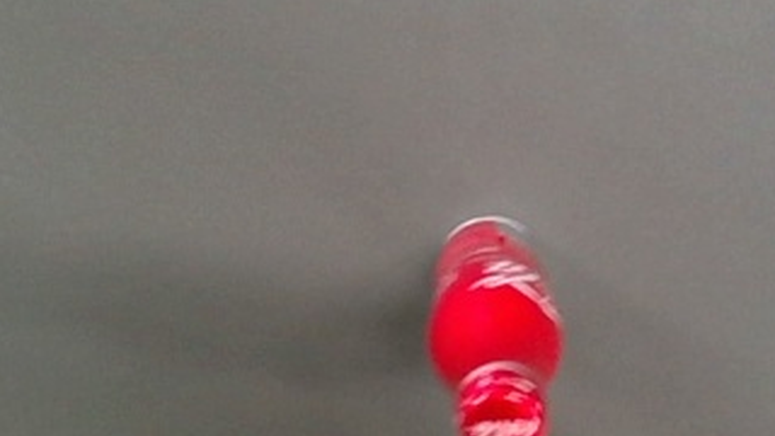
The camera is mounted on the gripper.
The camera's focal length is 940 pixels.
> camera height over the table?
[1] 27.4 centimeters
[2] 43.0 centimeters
2
